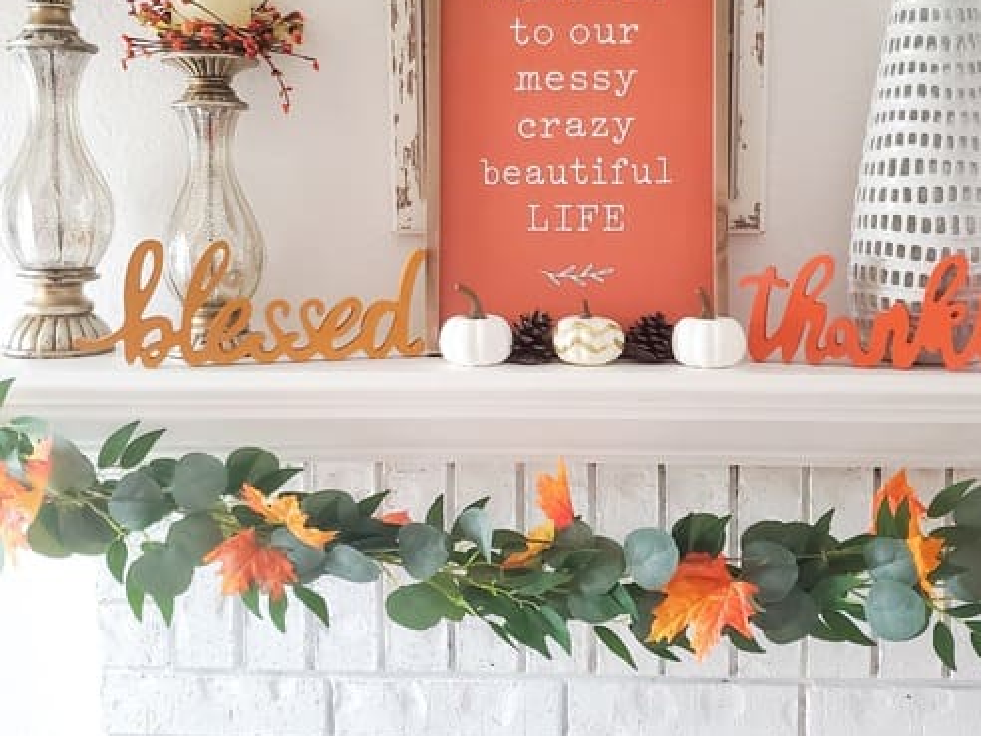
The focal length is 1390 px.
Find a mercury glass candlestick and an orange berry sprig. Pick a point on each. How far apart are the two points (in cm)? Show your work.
Mercury glass candlestick: at (212, 184), depth ≈ 125.3 cm
Orange berry sprig: at (220, 32), depth ≈ 121.7 cm
Difference across the image ≈ 13.4 cm
Depth difference = 125.3 - 121.7 = 3.6 cm
Distance = √(difference across the image² + depth difference²) = √(13.4² + 3.6²) = 13.9 cm
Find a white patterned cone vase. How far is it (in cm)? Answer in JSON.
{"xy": [928, 150], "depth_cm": 119.3}
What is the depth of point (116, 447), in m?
1.168
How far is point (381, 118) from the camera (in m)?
1.307
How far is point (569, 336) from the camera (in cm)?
120.3
